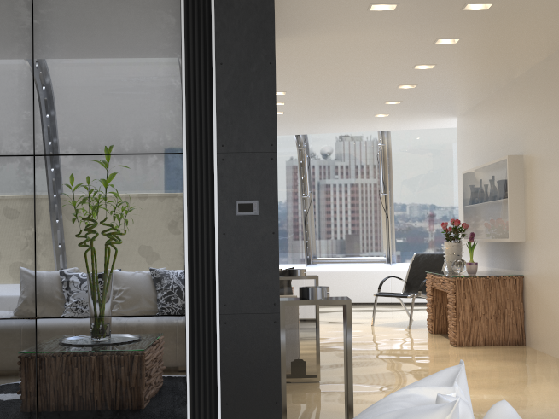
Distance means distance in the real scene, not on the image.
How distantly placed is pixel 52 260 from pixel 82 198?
0.33 metres

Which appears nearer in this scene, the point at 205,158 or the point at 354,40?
the point at 205,158

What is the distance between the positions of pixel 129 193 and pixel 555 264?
16.1ft

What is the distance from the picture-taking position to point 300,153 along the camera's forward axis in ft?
44.4

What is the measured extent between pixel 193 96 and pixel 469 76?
204 inches

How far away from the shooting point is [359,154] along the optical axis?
13.4 m

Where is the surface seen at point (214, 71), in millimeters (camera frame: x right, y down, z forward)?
(-312, -667, 3677)

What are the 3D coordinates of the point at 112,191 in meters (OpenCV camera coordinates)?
(-0.80, -0.09, 3.65)

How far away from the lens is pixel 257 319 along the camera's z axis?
11.9ft

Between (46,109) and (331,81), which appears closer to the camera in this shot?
(46,109)

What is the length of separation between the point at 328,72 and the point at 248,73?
4.28 m

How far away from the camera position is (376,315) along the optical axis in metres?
11.6

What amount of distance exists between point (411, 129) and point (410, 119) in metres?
0.96

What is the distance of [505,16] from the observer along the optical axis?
5966mm

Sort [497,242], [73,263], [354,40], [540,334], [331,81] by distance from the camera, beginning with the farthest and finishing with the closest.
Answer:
1. [497,242]
2. [331,81]
3. [540,334]
4. [354,40]
5. [73,263]

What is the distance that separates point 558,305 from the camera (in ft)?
23.2

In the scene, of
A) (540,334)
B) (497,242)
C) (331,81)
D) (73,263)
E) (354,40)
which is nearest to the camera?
(73,263)

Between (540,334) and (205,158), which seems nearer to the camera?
(205,158)

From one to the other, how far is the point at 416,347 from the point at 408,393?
6959 millimetres

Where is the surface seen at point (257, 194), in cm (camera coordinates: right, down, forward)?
(-11, -7, 365)

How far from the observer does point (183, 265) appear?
364cm

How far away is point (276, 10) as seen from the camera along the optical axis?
18.9ft

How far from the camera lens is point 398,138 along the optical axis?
13.1 metres
